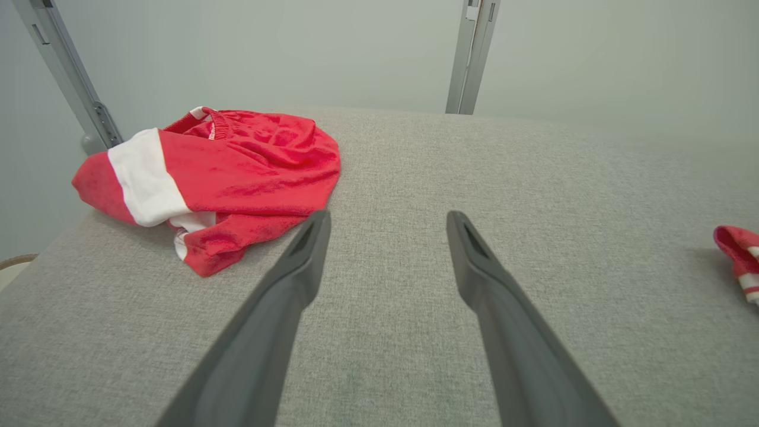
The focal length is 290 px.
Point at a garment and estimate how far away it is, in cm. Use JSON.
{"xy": [230, 174], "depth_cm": 23.1}
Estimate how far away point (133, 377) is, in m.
0.152
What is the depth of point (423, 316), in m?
0.181
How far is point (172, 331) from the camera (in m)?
0.171
